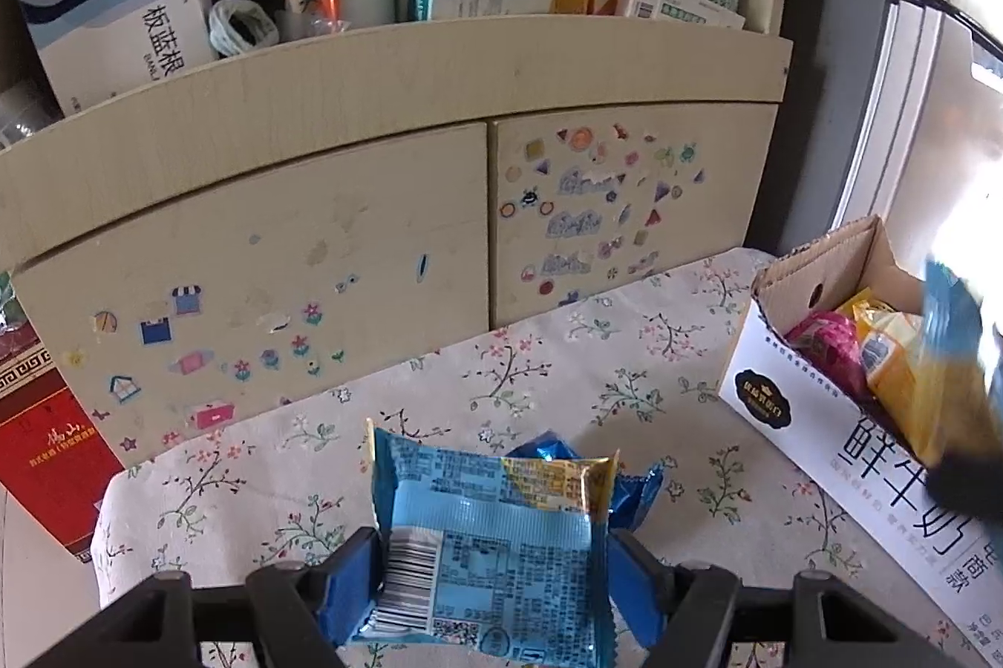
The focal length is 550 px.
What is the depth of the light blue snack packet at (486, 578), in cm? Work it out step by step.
Physical span: about 5.2 cm
Endpoints: (477, 651), (502, 458)
Span in pixels = sqrt((502 - 477)^2 + (651 - 458)^2) = 195 px
Distance = focal length * physical span / span in pixels = 550 * 5.2 / 195 = 14.7 cm
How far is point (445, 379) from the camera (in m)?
0.34
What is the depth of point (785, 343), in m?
0.26
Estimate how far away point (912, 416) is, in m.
0.20
